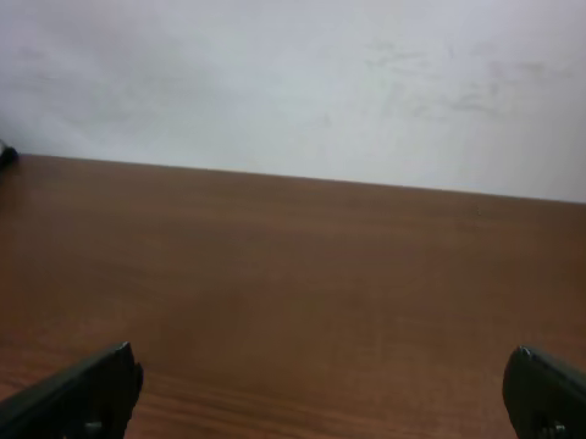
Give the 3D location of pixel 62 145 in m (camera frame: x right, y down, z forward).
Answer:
(-0.396, -0.128, 0.711)

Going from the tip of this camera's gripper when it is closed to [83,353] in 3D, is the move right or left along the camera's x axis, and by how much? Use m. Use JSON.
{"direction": "left", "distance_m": 0.193}

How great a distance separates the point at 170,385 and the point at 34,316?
174 millimetres

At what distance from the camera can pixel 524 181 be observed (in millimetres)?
572

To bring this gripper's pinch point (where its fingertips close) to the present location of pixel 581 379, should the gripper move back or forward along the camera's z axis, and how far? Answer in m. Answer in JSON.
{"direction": "back", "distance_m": 0.026}

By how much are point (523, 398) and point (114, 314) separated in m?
0.40

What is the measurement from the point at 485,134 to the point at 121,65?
0.55 m

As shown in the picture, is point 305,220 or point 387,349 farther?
point 305,220

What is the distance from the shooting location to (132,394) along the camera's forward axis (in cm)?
9.5

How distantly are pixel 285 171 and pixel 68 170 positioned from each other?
1.183 ft

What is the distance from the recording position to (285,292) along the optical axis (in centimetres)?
42.4

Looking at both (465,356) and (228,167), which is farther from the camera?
(228,167)

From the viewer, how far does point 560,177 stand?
1.825 feet

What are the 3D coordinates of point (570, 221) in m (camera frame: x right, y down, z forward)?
(0.389, 0.003, 0.524)

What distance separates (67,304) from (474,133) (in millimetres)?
548

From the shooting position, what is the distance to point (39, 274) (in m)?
0.46

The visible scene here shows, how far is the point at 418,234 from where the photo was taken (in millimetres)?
506

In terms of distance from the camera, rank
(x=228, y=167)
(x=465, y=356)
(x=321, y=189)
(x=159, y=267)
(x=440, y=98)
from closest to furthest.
(x=465, y=356) < (x=159, y=267) < (x=440, y=98) < (x=321, y=189) < (x=228, y=167)

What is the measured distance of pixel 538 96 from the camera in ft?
1.66

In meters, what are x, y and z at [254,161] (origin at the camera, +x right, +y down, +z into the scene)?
(-0.061, -0.094, 0.649)

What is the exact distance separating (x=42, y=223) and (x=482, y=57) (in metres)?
0.62

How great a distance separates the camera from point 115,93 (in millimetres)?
634

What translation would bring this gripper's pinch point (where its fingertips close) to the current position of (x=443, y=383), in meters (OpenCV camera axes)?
(0.120, 0.103, 0.229)

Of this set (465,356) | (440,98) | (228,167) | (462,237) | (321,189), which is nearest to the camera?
(465,356)

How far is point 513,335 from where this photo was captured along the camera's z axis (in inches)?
14.27

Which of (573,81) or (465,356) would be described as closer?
(465,356)

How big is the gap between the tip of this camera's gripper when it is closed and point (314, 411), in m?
0.24
